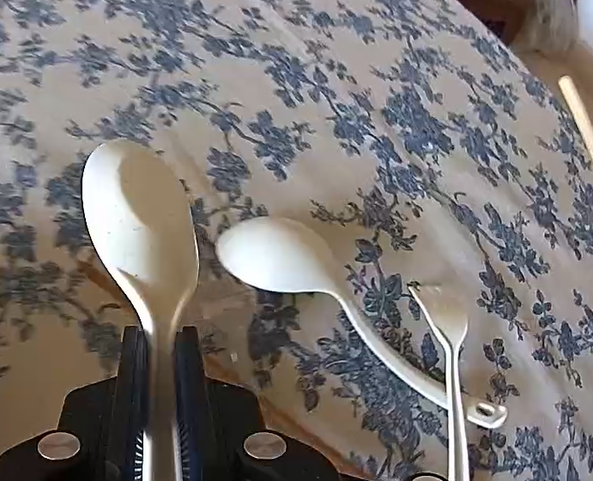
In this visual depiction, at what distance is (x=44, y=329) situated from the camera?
218 mm

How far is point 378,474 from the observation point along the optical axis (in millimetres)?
225

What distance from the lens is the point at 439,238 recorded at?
313 mm

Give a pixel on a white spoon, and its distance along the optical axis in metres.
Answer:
(141, 229), 0.125 metres

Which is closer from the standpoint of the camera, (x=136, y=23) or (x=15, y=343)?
(x=15, y=343)

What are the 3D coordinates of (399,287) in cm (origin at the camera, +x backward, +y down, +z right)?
(-28.6, 2.6, 5.7)

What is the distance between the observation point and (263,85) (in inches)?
13.81

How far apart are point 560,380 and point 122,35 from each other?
37.3cm

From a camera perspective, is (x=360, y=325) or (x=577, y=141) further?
(x=577, y=141)

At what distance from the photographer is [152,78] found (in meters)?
0.328

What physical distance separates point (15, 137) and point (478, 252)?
28.9 cm

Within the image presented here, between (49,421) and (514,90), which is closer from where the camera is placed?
(49,421)

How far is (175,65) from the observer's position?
1.118 feet

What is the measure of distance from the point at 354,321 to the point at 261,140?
0.130 m

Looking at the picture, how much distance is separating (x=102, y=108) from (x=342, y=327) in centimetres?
19.4

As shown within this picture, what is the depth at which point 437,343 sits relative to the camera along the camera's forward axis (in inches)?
10.72

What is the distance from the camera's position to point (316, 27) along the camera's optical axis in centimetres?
41.0

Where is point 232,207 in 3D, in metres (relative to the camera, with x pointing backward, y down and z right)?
(-0.286, -0.018, -0.035)
